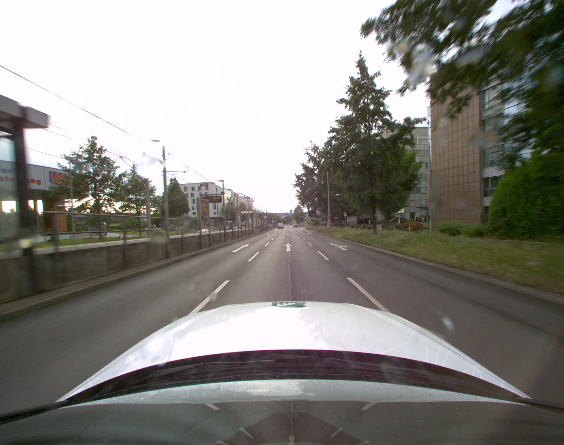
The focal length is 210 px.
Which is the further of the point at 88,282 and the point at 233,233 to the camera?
the point at 233,233

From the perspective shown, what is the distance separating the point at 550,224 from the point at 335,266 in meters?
11.2

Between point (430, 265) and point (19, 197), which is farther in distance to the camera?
point (430, 265)

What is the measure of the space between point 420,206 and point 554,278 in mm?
54912

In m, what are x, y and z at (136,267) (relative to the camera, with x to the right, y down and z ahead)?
(-5.04, 1.54, 7.12)

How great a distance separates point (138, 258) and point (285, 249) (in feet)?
23.8

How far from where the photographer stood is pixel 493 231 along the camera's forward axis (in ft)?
44.4

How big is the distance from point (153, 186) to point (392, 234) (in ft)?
127

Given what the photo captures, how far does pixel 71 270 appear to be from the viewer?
5116mm

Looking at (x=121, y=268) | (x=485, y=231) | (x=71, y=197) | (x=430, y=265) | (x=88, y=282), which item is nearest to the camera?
(x=88, y=282)

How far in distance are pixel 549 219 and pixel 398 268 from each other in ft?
31.2

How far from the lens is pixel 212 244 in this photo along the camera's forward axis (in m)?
14.6

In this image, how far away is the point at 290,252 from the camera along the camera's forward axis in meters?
11.1

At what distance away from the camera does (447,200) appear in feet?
100

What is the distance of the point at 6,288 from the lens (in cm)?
395

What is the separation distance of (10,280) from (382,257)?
34.8 ft

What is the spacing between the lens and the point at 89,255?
5.60 metres

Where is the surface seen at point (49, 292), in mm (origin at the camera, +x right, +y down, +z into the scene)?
(-5117, 1531, 4575)

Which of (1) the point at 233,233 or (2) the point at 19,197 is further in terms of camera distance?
(1) the point at 233,233

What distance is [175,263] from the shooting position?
8.48 metres

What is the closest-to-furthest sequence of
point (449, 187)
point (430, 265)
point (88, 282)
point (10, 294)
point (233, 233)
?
1. point (10, 294)
2. point (88, 282)
3. point (430, 265)
4. point (233, 233)
5. point (449, 187)

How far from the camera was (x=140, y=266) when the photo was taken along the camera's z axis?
729cm

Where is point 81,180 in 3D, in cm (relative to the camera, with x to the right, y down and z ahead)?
(-2577, -509, 2662)
